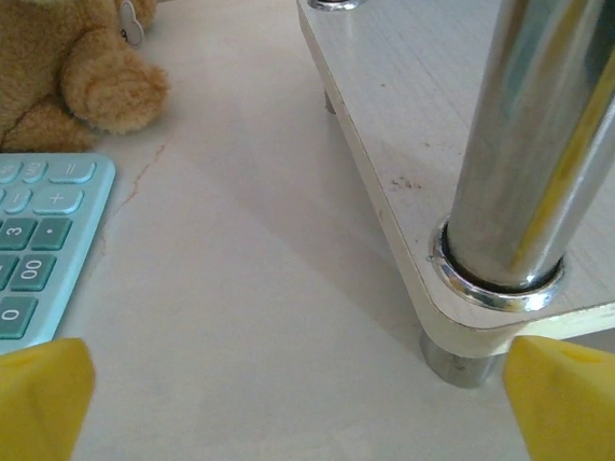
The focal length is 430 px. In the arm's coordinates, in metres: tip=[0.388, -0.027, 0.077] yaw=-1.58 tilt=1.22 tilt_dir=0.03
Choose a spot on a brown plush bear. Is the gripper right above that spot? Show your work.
Brown plush bear: pixel (44, 72)
Spot straight below the gripper: (321, 440)
Gap right in the image ≈ -0.144 m
Gap up in the image ≈ 0.181 m
Image right, in the arm's axes = (cos(yaw), sin(yaw)) = (cos(-1.58), sin(-1.58)) = (-0.009, -1.000)
Image up, in the arm's axes = (-sin(yaw), cos(yaw)) = (1.000, -0.009)
Move = gap right × image right + gap up × image up = -0.144 × (-0.009, -1.000) + 0.181 × (1.000, -0.009) = (0.182, 0.142) m
Target = tip + move = (0.388, -0.027) + (0.182, 0.142) = (0.570, 0.115) m
Distance to move = √(0.182² + 0.142²) = 0.231 m
Lined up (within 0.02 m)? 0.231 ≥ 0.02, so no
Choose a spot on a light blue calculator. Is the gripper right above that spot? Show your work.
Light blue calculator: pixel (23, 212)
Spot straight below the gripper: (321, 440)
Gap right in the image ≈ -0.143 m
Gap up in the image ≈ 0.104 m
Image right, in the arm's axes = (cos(yaw), sin(yaw)) = (cos(-1.58), sin(-1.58)) = (-0.009, -1.000)
Image up, in the arm's axes = (-sin(yaw), cos(yaw)) = (1.000, -0.009)
Move = gap right × image right + gap up × image up = -0.143 × (-0.009, -1.000) + 0.104 × (1.000, -0.009) = (0.105, 0.142) m
Target = tip + move = (0.388, -0.027) + (0.105, 0.142) = (0.493, 0.115) m
Distance to move = √(0.105² + 0.142²) = 0.177 m
Lined up (within 0.02 m)? 0.177 ≥ 0.02, so no
